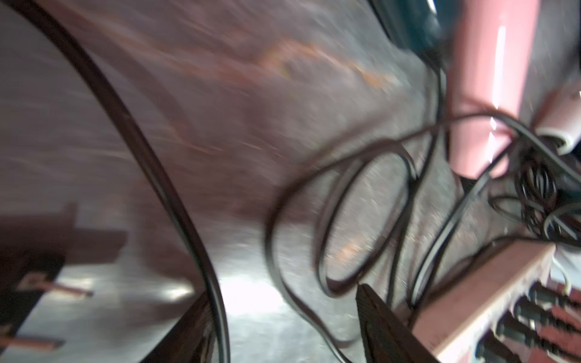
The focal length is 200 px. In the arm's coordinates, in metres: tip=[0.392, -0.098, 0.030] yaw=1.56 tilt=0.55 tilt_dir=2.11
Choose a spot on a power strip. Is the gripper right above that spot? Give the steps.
Power strip: pixel (464, 313)
Going straight down, the gripper lands at: (273, 274)
Gap right in the picture ≈ 0.173 m
Gap up in the picture ≈ -0.077 m
Picture right, in the arm's axes = (cos(yaw), sin(yaw)) = (cos(1.56), sin(1.56)) = (0.011, 1.000)
Picture up, in the arm's axes = (-sin(yaw), cos(yaw)) = (-1.000, 0.011)
Move = gap right · picture right + gap up · picture up = 0.173 · (0.011, 1.000) + (-0.077) · (-1.000, 0.011) = (0.079, 0.172) m
New position = tip + move = (0.392, -0.098) + (0.079, 0.172) = (0.471, 0.074) m
Distance to move = √(0.079² + 0.172²) = 0.189 m
Lined up (within 0.02 m)? 0.189 ≥ 0.02, so no
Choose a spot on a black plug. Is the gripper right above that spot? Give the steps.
Black plug: pixel (493, 351)
Going straight down, the gripper lands at: (273, 274)
Gap right in the picture ≈ 0.203 m
Gap up in the picture ≈ -0.117 m
Picture right, in the arm's axes = (cos(yaw), sin(yaw)) = (cos(1.56), sin(1.56)) = (0.011, 1.000)
Picture up, in the arm's axes = (-sin(yaw), cos(yaw)) = (-1.000, 0.011)
Move = gap right · picture right + gap up · picture up = 0.203 · (0.011, 1.000) + (-0.117) · (-1.000, 0.011) = (0.119, 0.202) m
New position = tip + move = (0.392, -0.098) + (0.119, 0.202) = (0.511, 0.104) m
Distance to move = √(0.119² + 0.202²) = 0.234 m
Lined up (within 0.02 m)? 0.234 ≥ 0.02, so no
